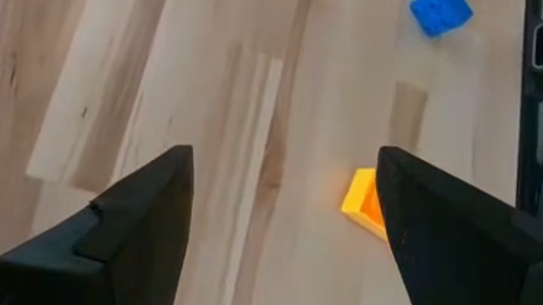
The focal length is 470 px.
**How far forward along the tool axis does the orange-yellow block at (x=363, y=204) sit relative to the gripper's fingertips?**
6 inches

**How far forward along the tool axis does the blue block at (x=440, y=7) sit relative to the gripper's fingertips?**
10 inches

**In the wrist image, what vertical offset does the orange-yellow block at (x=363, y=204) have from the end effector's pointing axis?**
5 inches down

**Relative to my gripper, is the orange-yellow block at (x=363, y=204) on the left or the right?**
right

